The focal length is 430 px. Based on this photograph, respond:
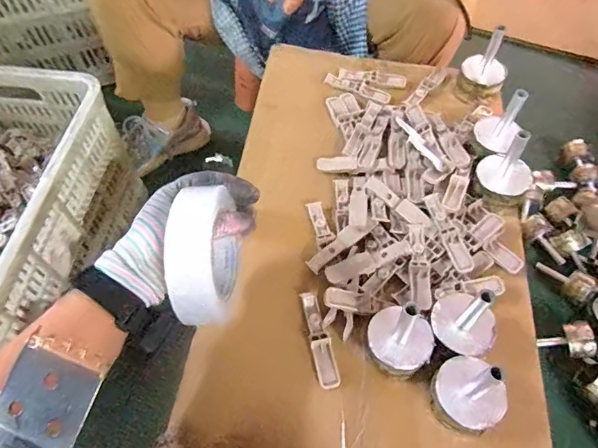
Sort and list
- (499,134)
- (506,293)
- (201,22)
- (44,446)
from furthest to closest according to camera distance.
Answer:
(201,22) → (499,134) → (506,293) → (44,446)

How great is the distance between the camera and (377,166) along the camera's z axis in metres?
0.55

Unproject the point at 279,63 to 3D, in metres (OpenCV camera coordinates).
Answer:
(-0.029, -0.239, 0.636)

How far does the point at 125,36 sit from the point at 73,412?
65.3 centimetres

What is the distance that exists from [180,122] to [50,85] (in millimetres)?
276

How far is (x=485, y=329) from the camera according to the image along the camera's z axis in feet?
1.36

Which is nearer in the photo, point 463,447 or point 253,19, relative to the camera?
point 463,447

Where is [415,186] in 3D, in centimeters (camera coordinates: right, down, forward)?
(14.6, -4.7, 53.7)

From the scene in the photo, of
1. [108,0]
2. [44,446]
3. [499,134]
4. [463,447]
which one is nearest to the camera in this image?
[44,446]

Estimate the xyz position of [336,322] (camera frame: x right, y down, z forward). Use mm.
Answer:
(40, 104, 454)

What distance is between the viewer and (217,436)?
0.40m

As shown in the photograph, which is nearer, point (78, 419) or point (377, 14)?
point (78, 419)

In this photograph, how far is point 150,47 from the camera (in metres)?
0.73

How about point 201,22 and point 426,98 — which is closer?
point 426,98

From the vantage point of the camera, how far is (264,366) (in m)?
0.44

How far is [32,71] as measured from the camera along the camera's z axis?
729 mm

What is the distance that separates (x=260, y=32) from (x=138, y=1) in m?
0.21

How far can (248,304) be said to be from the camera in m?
0.47

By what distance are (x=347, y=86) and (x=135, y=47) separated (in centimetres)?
36.5

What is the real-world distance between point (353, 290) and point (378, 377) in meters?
0.09

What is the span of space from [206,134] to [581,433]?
36.76 inches

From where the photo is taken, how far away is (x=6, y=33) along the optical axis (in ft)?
3.20

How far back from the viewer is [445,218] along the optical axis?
49.5cm
